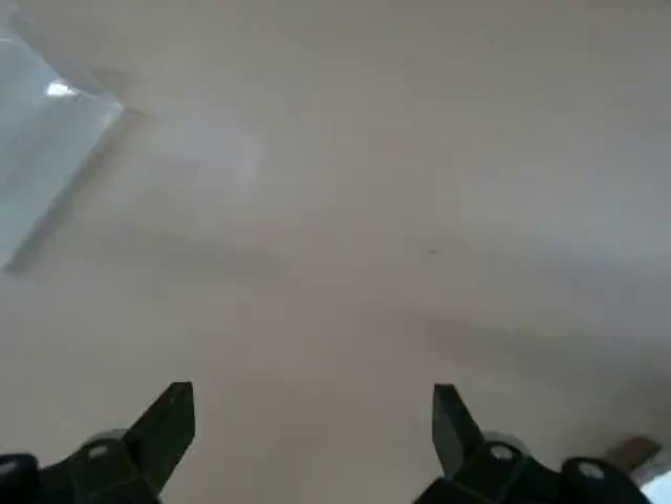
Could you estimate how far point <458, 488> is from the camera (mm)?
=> 77 millimeters.
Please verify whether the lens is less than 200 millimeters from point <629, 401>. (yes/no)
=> No.
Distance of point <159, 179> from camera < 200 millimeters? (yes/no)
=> No.
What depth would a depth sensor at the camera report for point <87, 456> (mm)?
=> 94 millimeters.
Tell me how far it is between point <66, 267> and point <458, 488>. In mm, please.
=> 493 millimeters.
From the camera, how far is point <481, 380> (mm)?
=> 425 millimeters.
